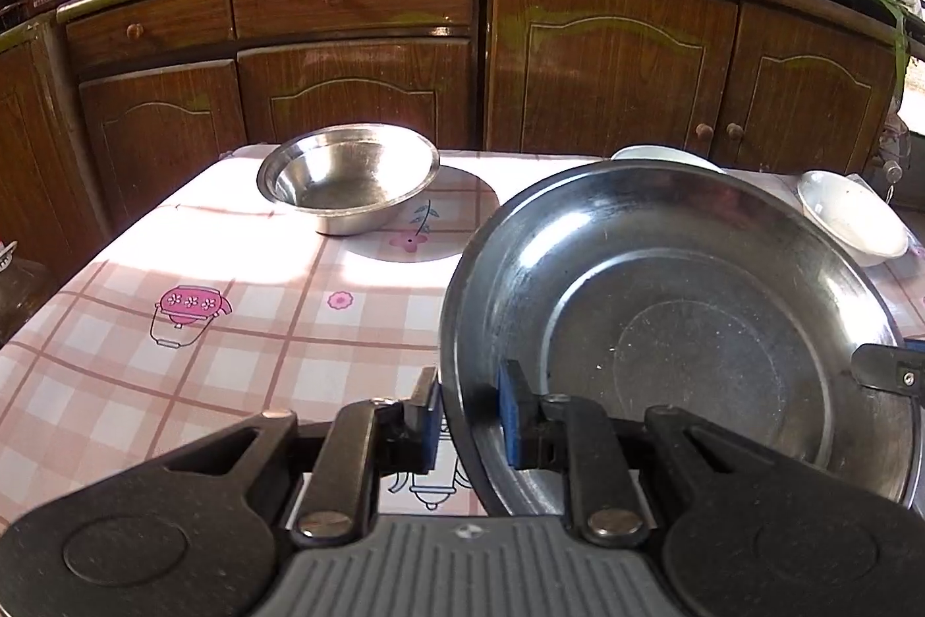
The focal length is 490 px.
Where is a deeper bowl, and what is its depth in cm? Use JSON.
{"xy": [350, 178], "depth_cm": 47.8}
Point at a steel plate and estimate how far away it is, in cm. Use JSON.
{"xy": [672, 330], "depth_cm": 19.3}
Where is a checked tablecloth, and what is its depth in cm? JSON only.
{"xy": [145, 343], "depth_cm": 31.0}
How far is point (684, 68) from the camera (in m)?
0.656
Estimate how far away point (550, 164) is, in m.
0.542
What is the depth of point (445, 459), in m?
0.271
